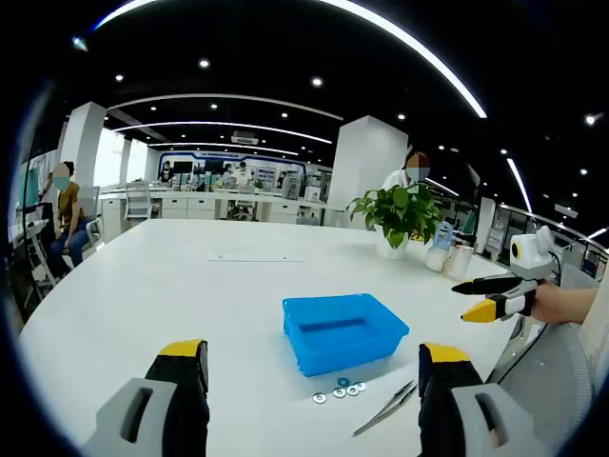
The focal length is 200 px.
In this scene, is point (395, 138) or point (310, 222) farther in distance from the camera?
point (310, 222)

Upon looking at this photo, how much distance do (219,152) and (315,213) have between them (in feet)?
11.406

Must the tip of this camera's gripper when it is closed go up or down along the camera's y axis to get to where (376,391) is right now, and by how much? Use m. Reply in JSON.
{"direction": "down", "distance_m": 0.129}

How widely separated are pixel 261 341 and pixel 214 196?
243.4 cm

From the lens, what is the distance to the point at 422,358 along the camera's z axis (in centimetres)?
8.9

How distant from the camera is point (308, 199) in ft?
10.915

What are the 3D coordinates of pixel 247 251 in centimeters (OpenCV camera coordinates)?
(-21.7, 1.8, 62.2)

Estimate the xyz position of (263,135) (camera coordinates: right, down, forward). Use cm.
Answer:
(-142.3, -302.5, 474.9)

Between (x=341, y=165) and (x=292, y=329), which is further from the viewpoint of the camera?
(x=341, y=165)

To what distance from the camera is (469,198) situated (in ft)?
5.115

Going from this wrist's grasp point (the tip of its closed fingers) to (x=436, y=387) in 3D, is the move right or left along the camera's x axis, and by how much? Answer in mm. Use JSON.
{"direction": "right", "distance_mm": 48}

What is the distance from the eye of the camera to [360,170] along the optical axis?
279.0cm

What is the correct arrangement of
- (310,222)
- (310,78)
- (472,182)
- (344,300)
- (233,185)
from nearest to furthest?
(344,300), (472,182), (310,78), (310,222), (233,185)

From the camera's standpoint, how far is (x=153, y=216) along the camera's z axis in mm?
2009

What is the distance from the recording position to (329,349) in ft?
0.679

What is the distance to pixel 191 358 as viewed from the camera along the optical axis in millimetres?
72

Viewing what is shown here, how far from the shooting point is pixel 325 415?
163mm

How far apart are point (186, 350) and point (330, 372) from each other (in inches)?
8.28

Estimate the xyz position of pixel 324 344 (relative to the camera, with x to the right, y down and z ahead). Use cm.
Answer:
(1.4, 15.0, 28.1)

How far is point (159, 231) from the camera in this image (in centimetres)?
64.3

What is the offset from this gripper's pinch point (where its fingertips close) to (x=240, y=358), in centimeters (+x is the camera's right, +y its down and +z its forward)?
(-10.4, 9.2, 11.0)

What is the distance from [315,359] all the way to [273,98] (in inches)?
158.89

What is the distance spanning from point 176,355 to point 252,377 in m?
0.170

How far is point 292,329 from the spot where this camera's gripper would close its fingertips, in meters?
0.134

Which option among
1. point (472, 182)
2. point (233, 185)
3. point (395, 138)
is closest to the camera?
point (472, 182)

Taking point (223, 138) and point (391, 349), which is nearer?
point (391, 349)

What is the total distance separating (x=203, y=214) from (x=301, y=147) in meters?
3.862
